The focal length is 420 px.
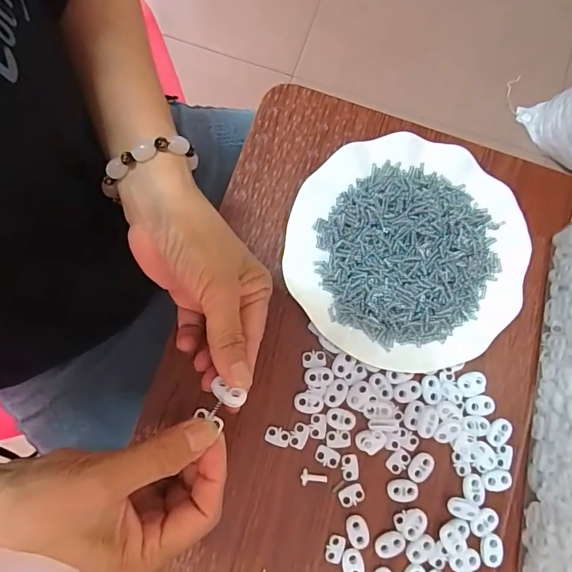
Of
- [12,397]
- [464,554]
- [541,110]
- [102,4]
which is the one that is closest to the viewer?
[102,4]

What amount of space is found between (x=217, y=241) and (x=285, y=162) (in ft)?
0.50

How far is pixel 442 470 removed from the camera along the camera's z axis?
1.065 ft

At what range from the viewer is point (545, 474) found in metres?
0.31

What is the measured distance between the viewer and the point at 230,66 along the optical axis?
3.209ft

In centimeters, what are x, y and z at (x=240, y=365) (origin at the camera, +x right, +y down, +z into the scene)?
(-2.7, 4.7, 25.2)

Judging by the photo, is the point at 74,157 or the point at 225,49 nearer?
the point at 74,157

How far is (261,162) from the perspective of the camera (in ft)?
1.21

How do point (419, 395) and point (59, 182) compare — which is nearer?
point (419, 395)

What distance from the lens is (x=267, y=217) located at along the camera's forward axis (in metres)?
0.36

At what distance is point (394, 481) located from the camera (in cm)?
32.1

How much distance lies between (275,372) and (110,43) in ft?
0.84

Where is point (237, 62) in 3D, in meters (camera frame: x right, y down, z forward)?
(-0.112, -0.511, 0.968)

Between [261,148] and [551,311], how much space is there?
0.27 m

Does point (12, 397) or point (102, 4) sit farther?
point (12, 397)

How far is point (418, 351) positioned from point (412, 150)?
0.16m

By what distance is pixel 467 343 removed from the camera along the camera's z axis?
324 mm

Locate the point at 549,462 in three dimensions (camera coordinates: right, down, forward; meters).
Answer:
(0.190, 0.127, 0.305)

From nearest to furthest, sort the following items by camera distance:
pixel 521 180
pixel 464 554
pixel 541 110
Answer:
pixel 464 554
pixel 521 180
pixel 541 110

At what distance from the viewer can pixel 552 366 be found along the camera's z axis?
1.059ft

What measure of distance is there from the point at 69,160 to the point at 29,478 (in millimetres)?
303

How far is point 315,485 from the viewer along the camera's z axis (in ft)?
1.05

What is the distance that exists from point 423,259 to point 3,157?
390 mm
